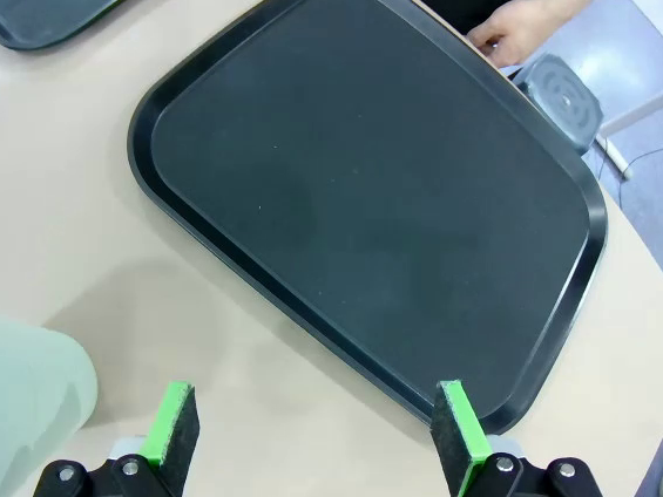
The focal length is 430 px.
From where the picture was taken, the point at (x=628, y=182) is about 1.52 m away.
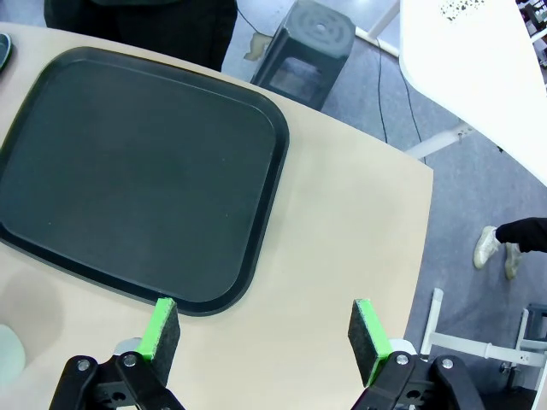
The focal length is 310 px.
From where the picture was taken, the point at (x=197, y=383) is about 0.31 m away.
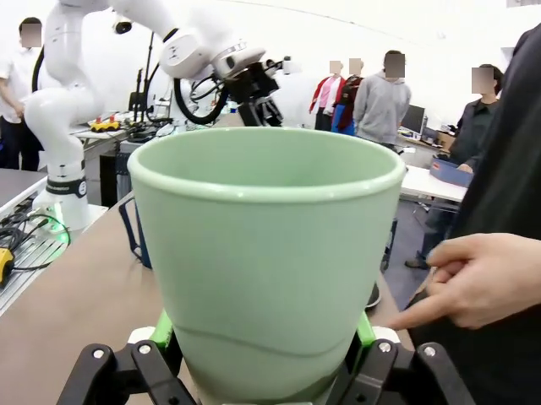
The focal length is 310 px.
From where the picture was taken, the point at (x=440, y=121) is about 3.92 m away.
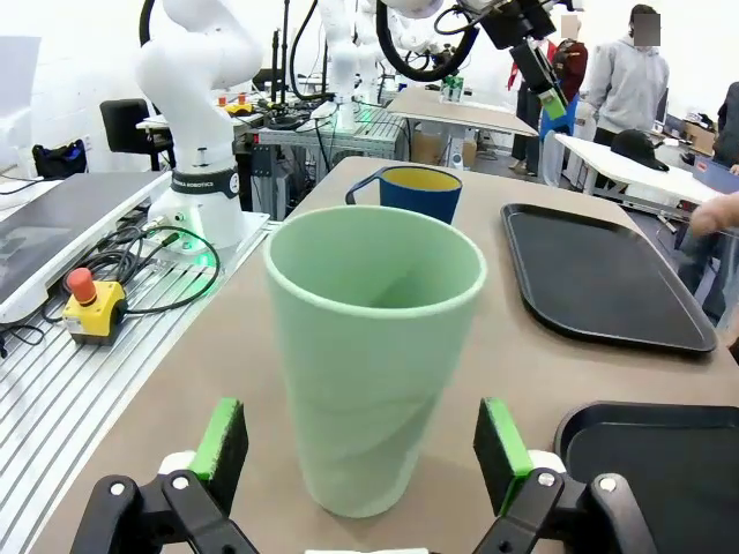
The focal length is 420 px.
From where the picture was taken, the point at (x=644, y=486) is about 0.23 m away.
